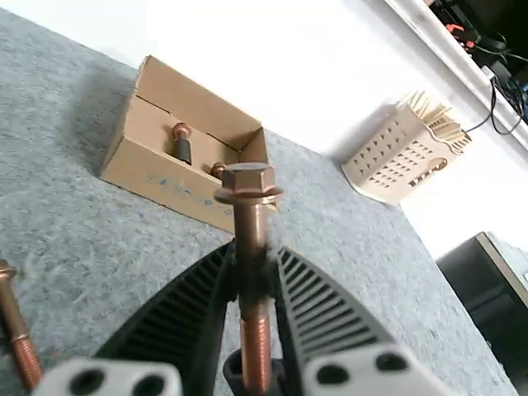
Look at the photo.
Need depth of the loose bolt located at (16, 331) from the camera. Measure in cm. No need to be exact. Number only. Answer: 19
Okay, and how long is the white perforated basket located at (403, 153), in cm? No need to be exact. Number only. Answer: 20
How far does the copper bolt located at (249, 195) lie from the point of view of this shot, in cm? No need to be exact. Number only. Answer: 10
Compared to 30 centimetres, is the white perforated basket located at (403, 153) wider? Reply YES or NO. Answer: NO
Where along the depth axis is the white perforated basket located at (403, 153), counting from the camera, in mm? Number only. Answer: 608
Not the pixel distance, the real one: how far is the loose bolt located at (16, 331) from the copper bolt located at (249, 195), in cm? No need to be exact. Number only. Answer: 16
